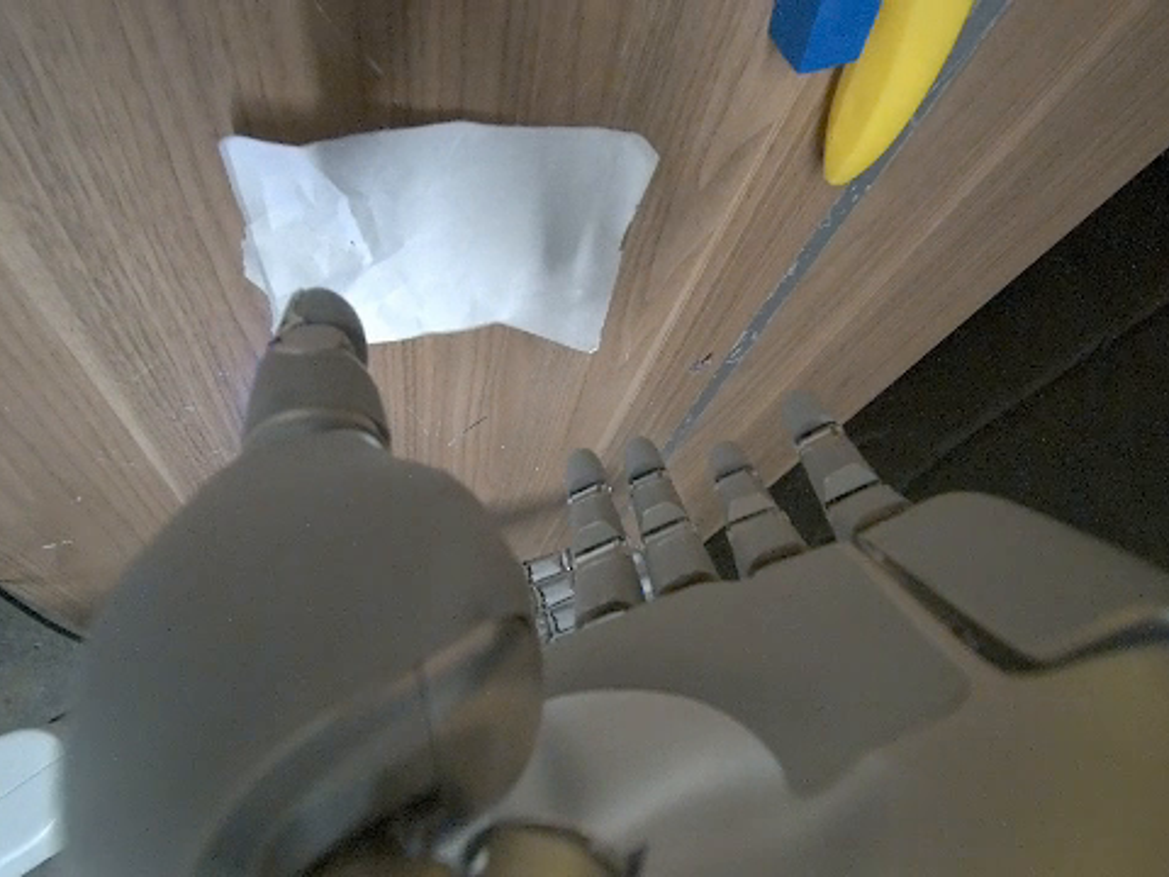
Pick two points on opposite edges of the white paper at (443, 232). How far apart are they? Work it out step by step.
True span ≈ 14.9 cm
Edge pixels: (248, 224), (620, 241)
Span in pixels = √((620 − 248)² + (241 − 224)²) = 372 px
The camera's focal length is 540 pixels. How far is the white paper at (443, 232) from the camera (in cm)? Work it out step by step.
Distance from the camera = focal length × true span / span in pixels = 540 × 14.9 / 372 = 21.6 cm
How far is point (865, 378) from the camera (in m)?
0.553
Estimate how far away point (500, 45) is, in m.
0.176
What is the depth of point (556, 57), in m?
0.185
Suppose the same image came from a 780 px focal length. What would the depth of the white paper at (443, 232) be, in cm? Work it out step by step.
Distance from the camera = focal length × true span / span in pixels = 780 × 14.9 / 372 = 31.2 cm
